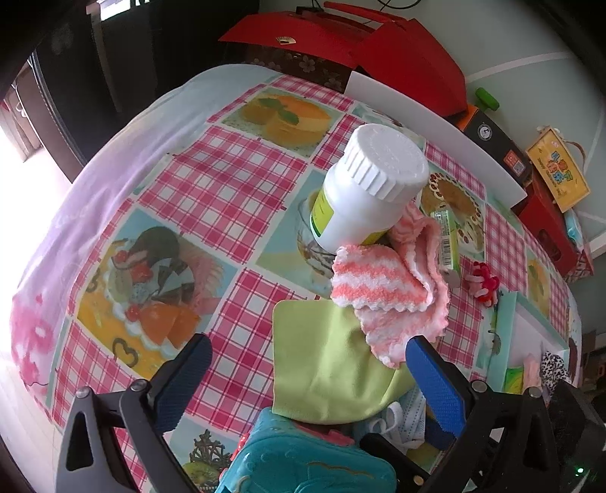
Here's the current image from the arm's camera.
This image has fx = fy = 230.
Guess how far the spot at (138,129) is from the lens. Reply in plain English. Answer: Its depth is about 194 mm.
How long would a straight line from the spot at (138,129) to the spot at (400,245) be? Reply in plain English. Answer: ~327 mm
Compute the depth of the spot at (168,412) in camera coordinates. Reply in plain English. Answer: Estimated at 62 mm.
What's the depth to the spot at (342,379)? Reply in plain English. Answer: 146 mm from the camera.
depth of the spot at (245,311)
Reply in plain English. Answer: 165 mm from the camera.
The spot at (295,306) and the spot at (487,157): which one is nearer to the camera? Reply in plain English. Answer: The closer one is the spot at (295,306).
